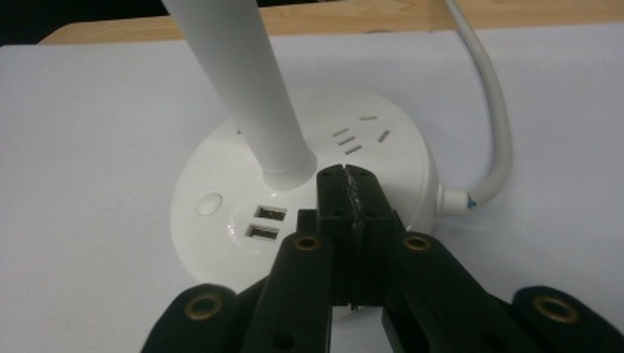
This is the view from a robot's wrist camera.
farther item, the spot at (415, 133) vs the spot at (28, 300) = The spot at (28, 300)
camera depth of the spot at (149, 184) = 20.4 centimeters
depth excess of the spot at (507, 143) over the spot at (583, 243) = 2.9 centimeters
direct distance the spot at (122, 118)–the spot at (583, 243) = 30.3 centimeters
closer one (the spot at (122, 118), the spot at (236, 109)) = The spot at (236, 109)
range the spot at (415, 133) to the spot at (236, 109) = 7.7 centimeters
